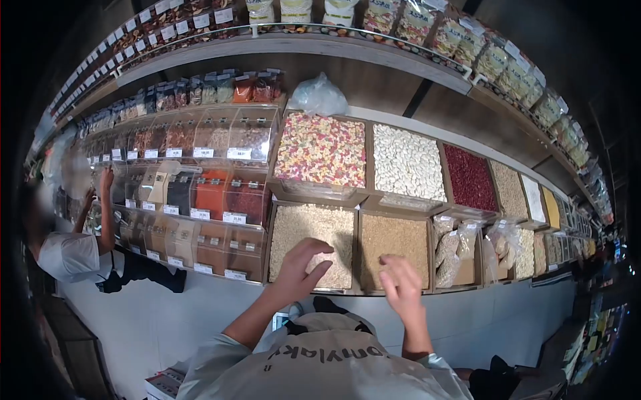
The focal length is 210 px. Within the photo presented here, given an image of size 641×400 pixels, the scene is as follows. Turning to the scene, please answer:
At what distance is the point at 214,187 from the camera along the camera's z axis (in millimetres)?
749

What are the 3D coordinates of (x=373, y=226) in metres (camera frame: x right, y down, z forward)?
(0.181, 0.056, 0.841)

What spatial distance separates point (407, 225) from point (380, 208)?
0.167 m

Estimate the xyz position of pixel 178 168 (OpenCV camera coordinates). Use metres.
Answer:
(-0.661, -0.197, 0.693)

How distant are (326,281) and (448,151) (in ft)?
2.525

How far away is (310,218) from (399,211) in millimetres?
364

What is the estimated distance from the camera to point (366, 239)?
32.05 inches

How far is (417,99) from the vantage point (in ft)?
2.446

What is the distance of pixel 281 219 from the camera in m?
0.790

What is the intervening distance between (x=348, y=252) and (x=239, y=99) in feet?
2.568

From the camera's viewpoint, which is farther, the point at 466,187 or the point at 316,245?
the point at 466,187

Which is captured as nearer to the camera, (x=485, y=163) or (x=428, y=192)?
(x=428, y=192)

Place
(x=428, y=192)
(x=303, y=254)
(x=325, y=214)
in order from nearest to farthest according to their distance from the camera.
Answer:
(x=303, y=254) → (x=428, y=192) → (x=325, y=214)

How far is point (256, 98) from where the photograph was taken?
2.360ft

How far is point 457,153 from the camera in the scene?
31.07 inches

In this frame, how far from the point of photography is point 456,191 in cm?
73.0

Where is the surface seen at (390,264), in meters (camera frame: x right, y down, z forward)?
(0.107, 0.090, 0.341)

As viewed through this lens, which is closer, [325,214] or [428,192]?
[428,192]

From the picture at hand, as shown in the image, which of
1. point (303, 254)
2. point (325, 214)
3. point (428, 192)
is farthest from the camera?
point (325, 214)

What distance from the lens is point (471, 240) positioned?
86.2 cm

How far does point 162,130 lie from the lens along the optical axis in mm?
768

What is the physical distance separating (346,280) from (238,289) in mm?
983

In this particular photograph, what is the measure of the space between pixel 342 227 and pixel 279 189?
28.6cm
